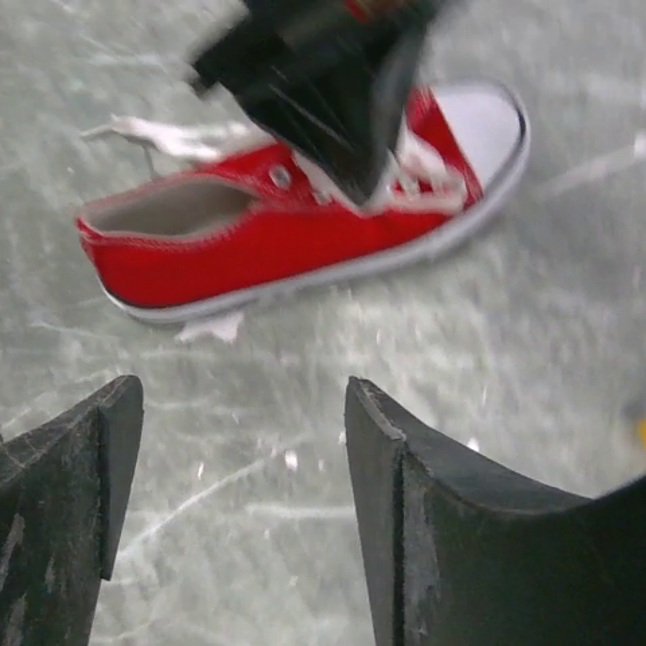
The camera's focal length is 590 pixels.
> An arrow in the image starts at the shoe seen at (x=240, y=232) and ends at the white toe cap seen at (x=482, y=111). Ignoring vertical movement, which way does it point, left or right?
Right.
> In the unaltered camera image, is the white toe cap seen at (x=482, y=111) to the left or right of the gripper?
Right.
